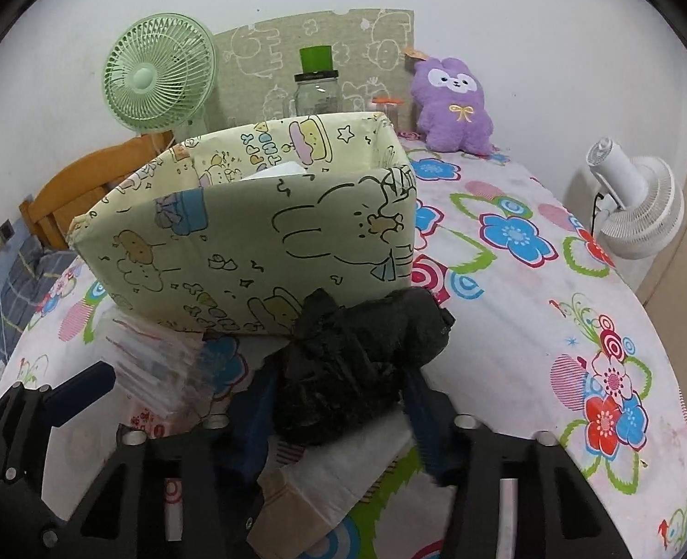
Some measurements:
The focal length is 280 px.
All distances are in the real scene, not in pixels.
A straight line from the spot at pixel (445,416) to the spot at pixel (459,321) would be 3.8 inches long.
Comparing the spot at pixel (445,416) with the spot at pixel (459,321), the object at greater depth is the spot at pixel (459,321).
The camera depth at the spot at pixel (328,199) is 3.9 inches.
